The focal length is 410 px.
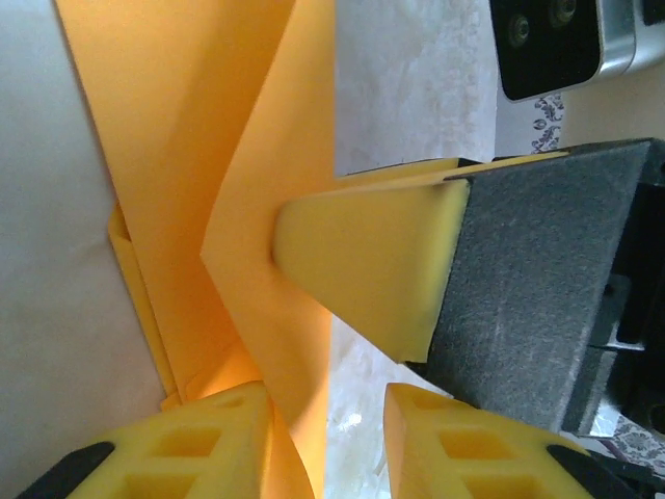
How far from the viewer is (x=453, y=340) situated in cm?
7.3

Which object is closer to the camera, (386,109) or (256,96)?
(256,96)

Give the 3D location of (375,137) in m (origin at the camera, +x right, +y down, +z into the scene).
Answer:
(0.022, -0.051, 0.181)

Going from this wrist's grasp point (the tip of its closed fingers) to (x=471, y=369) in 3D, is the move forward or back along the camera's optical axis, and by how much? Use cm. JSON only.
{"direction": "back", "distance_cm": 1.9}

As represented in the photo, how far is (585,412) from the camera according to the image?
0.290 feet

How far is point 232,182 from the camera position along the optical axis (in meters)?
0.089

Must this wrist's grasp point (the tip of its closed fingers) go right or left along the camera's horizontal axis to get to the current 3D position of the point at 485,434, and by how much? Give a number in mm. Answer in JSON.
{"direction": "right", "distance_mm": 27}

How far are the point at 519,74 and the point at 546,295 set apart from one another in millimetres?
94

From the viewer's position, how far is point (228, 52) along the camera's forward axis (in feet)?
0.328

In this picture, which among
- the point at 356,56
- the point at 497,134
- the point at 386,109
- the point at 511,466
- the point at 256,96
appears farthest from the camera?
the point at 497,134

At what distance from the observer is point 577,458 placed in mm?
60

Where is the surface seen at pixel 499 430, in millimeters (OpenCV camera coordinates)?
(30, 30, 69)

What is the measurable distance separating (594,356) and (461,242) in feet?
0.145

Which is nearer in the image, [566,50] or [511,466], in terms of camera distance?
[511,466]

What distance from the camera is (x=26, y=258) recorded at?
0.216 ft

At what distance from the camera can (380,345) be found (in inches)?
2.93

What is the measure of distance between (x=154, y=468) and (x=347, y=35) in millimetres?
149

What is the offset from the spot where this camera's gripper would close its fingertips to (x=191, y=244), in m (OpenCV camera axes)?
(-0.032, -0.036, 0.002)

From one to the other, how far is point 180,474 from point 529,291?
6.5cm

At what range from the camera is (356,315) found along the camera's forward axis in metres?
0.076

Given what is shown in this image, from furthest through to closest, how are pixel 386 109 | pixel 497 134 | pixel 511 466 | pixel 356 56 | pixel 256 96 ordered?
pixel 497 134
pixel 386 109
pixel 356 56
pixel 256 96
pixel 511 466

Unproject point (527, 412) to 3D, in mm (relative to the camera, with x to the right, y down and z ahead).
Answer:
(39, 31, 78)

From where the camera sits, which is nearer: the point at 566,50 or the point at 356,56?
the point at 566,50

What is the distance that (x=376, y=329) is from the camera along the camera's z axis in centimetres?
7.4

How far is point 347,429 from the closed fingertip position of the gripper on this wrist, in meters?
0.101

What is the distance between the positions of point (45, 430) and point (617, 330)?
115 mm

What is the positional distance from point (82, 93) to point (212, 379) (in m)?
0.070
